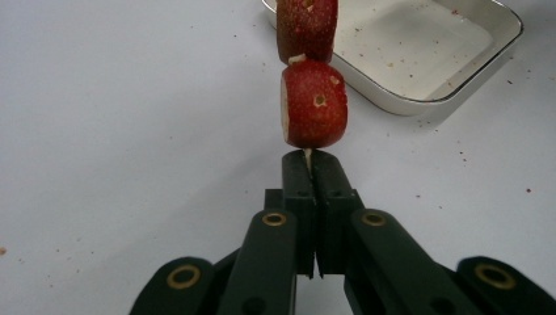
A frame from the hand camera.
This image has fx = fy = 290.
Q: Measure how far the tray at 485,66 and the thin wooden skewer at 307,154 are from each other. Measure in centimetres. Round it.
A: About 15 centimeters apart.
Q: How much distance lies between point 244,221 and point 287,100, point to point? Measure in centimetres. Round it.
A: Estimated: 7 centimeters.
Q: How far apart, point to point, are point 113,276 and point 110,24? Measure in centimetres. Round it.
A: Looks like 17 centimeters.
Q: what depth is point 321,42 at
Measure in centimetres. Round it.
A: The depth is 9 centimeters.
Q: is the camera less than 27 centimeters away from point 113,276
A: Yes.
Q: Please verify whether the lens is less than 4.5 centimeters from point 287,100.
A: No.
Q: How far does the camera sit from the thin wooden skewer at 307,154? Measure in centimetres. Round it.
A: 9 centimeters from the camera.
